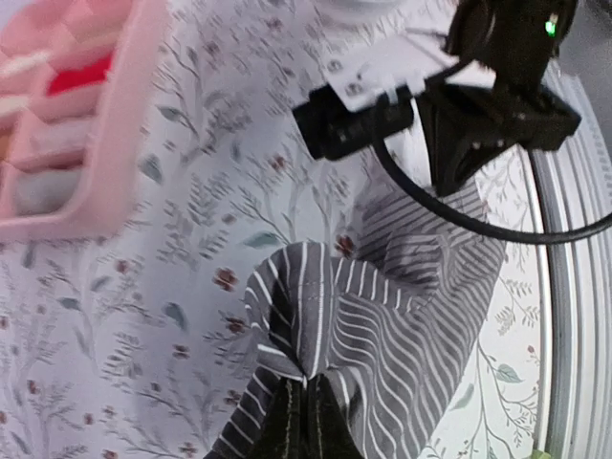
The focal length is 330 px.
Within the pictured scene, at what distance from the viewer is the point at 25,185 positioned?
20.1cm

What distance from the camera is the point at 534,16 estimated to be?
98 millimetres

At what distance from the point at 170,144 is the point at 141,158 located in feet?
0.102

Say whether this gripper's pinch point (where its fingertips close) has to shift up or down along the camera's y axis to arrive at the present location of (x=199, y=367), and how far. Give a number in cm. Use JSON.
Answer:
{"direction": "down", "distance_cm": 5.7}

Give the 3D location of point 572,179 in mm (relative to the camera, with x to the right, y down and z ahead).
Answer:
(296, -50, 272)

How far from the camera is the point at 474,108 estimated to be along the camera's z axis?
13.6 cm

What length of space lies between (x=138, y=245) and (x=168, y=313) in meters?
0.063

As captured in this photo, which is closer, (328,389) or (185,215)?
(328,389)

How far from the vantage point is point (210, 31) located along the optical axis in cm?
31.6

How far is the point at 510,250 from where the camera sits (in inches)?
9.84

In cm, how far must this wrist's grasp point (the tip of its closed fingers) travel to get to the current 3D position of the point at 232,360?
15.2

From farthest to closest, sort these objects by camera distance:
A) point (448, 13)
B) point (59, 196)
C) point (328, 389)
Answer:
point (448, 13) → point (59, 196) → point (328, 389)

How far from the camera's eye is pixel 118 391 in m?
0.216

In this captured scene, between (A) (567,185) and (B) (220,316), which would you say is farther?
(A) (567,185)

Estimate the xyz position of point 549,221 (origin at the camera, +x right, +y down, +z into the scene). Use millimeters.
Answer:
(248, -4, 264)

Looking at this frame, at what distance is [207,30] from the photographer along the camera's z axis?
31.7 cm

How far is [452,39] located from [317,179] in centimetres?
15.7

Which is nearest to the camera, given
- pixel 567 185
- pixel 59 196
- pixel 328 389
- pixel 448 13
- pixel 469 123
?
pixel 328 389

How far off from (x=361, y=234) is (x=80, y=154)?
0.757 feet

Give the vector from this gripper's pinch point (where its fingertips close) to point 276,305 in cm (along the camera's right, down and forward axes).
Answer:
(-1.0, -2.2, 2.6)

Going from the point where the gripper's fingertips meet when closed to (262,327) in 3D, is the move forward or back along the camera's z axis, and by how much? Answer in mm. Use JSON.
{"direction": "forward", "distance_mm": 24}

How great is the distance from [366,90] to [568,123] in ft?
0.349

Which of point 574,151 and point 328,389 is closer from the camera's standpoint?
point 328,389

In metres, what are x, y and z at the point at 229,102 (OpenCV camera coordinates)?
(-0.069, -0.115, 0.287)

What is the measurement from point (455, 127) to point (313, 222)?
0.454ft

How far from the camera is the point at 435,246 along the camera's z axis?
0.720 ft

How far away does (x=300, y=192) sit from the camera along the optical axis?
263 millimetres
